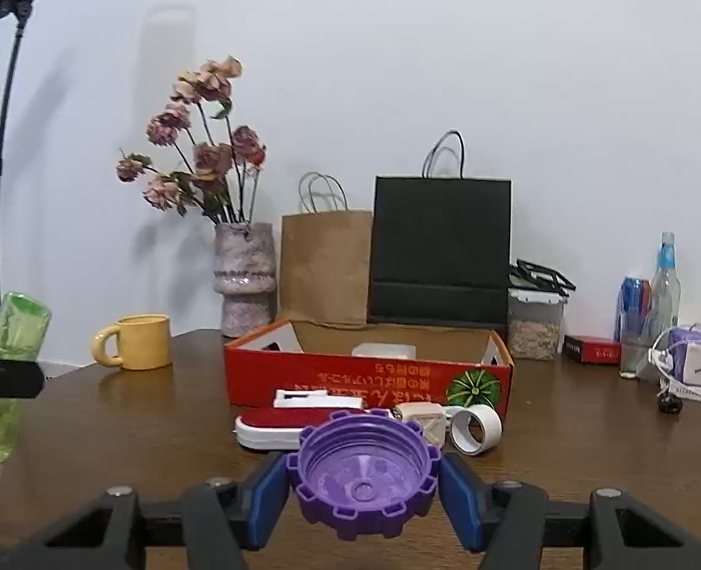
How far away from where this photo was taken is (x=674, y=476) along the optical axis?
0.32 meters

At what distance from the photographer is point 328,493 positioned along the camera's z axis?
0.13m

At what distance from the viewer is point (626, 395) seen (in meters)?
0.56

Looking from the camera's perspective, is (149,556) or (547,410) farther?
(547,410)

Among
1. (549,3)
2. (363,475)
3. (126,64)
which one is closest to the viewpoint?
(363,475)

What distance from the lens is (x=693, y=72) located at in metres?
0.72

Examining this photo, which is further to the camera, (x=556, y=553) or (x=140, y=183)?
(x=140, y=183)

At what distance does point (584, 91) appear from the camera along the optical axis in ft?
2.64

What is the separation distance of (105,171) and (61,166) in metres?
0.23

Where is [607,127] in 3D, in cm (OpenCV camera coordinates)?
(51.7, -34.4, 79.7)

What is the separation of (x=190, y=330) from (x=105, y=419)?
64.8cm

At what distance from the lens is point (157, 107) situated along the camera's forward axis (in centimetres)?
108.2

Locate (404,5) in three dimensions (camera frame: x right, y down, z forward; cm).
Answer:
(11.3, -64.1, 89.3)

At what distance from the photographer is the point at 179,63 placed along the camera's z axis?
1.06 metres

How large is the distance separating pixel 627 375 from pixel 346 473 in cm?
69.9

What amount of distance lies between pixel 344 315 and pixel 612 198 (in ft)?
1.95

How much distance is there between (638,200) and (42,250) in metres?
1.64

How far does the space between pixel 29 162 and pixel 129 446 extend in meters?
1.36

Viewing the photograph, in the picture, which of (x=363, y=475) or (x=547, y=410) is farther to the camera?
(x=547, y=410)

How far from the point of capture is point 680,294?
2.432 feet

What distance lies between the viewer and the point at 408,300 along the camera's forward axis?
0.82m

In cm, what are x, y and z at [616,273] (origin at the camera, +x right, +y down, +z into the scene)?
(53.4, -4.1, 81.4)

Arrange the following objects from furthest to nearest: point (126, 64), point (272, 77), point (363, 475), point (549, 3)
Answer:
point (126, 64) > point (272, 77) > point (549, 3) > point (363, 475)
